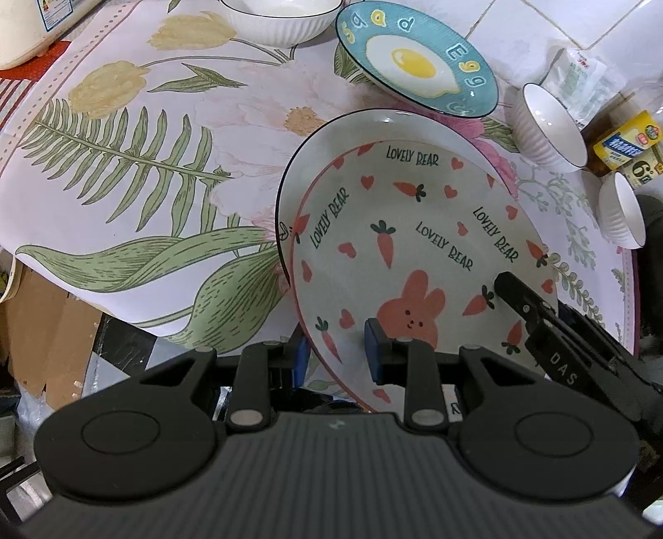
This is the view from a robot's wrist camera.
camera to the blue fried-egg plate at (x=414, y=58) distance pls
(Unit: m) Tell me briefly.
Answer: Maybe 0.295 m.
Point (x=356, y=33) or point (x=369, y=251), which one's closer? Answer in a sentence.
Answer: Point (x=369, y=251) is in front.
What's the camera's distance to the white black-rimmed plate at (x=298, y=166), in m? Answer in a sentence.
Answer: I'd say 0.189 m.
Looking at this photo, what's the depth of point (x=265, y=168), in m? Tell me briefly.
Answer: Around 0.222 m.
